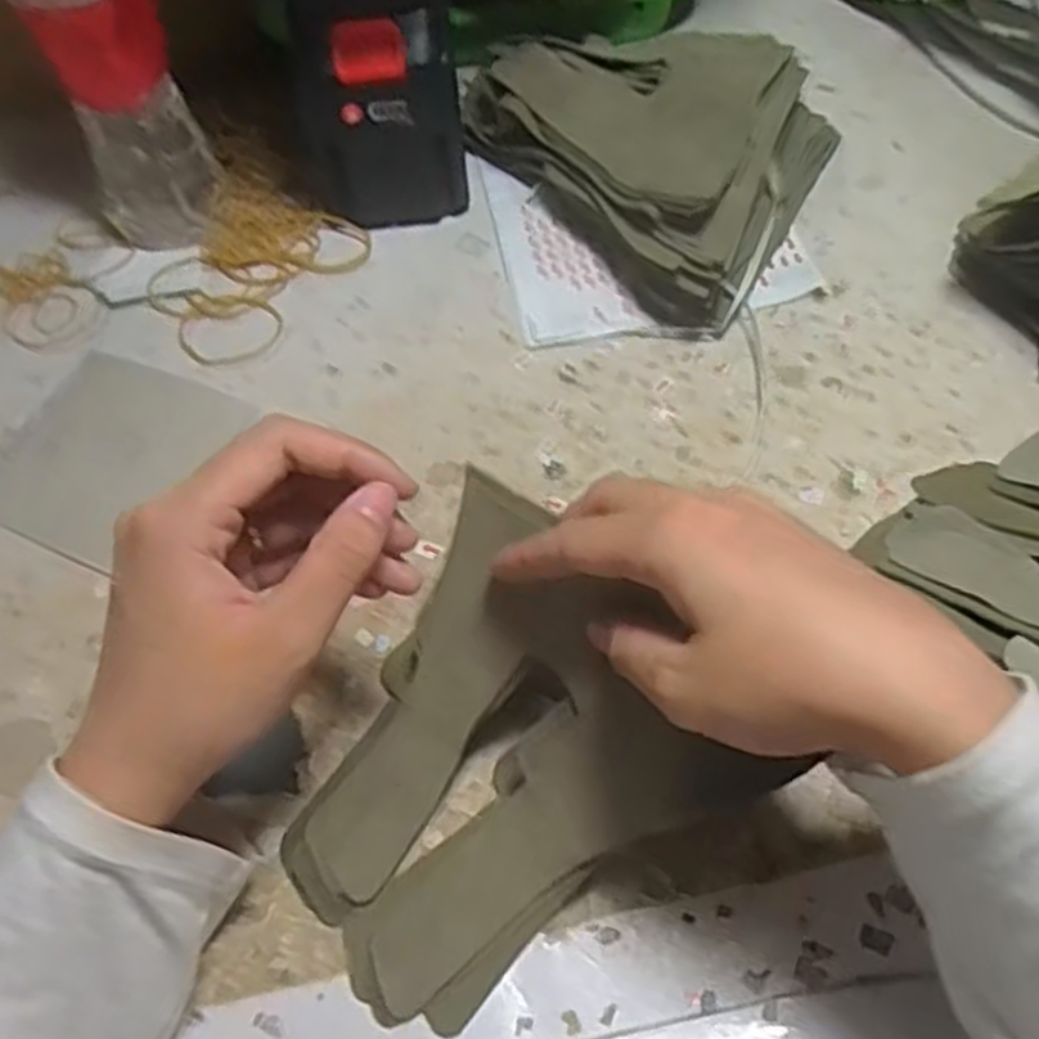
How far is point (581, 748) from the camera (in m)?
0.297
